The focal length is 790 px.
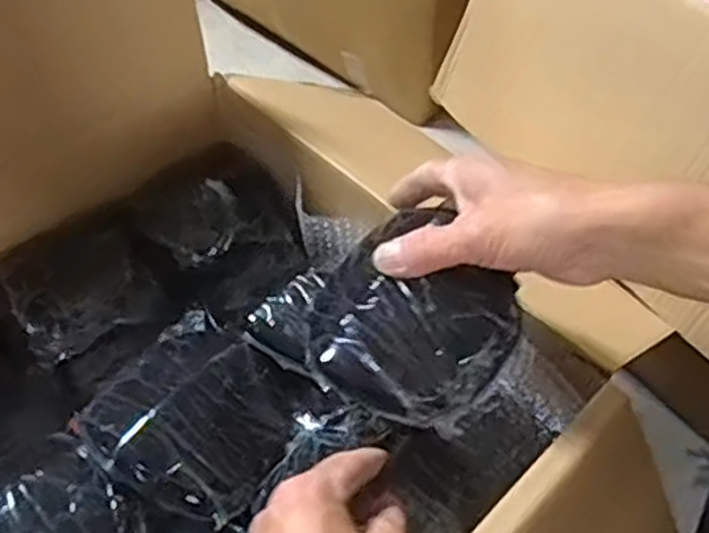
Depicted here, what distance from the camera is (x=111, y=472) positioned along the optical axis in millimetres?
515

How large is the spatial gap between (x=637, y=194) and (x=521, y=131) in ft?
1.163

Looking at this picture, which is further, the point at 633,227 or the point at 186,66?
the point at 186,66

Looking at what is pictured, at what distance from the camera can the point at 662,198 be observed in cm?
38.6

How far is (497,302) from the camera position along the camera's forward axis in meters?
0.453

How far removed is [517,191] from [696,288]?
0.342 feet

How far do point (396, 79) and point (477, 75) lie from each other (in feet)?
1.509

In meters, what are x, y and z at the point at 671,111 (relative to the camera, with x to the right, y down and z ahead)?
(0.258, -0.126, 0.625)

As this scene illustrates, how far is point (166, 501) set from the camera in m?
0.519

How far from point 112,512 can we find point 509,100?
1.584 feet

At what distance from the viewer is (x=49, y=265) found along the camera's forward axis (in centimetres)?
60.8

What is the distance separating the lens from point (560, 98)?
0.694 m

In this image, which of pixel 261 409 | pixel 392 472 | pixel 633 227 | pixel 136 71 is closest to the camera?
pixel 633 227

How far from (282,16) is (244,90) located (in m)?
0.647

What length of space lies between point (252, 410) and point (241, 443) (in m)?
0.025

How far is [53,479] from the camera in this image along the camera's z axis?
0.510 m

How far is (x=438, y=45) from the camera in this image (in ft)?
3.679

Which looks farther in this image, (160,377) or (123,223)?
(123,223)

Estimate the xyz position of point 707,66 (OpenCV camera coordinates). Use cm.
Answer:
(27.1, -15.3, 58.6)

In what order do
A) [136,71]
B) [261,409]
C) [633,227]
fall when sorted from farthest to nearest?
[136,71] > [261,409] > [633,227]

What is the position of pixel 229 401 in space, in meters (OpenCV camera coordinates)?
(-0.084, 0.091, 0.548)

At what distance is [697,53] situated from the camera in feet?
1.925

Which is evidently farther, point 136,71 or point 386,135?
point 386,135
